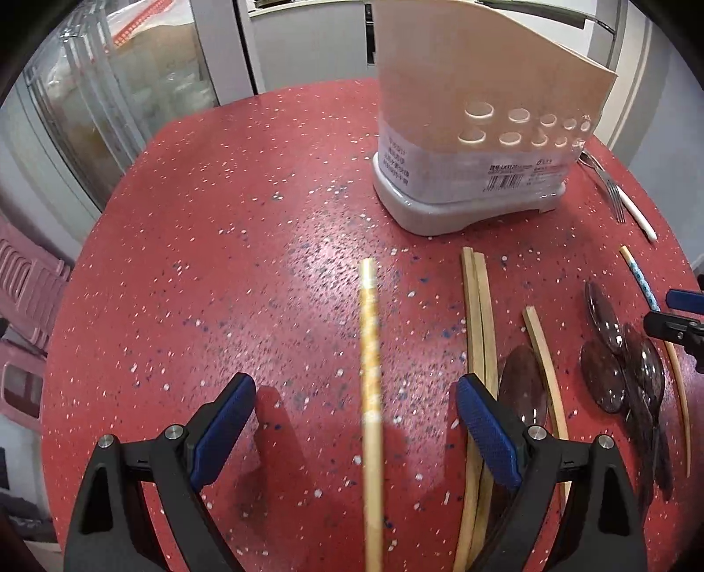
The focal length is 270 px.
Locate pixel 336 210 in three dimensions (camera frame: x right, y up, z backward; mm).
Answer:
(-13, 61, -176)

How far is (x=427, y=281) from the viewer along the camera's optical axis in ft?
0.480

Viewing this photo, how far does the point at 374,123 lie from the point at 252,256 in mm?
192

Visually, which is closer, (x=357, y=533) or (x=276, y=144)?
(x=357, y=533)

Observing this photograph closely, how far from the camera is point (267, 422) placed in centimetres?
11.5

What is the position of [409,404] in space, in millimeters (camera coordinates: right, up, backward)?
(25, -48, -117)

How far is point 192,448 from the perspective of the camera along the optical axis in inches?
2.41

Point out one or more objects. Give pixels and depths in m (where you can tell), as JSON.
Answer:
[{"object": "patterned yellow chopstick", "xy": [370, 387], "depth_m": 0.120}, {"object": "beige utensil holder", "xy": [480, 128], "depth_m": 0.099}, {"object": "pink stool", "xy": [27, 282]}]

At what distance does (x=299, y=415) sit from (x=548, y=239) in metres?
0.199

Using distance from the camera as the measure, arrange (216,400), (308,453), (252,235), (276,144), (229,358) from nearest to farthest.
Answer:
(216,400) < (308,453) < (229,358) < (252,235) < (276,144)

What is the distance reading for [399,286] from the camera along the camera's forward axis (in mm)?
146

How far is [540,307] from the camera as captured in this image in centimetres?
13.5

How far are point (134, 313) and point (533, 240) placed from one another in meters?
0.289

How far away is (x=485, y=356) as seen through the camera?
12.1cm

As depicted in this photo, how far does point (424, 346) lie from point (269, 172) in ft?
0.602

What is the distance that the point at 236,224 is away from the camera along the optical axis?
0.177 m

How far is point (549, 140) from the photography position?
0.108m

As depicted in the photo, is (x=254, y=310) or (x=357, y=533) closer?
(x=357, y=533)
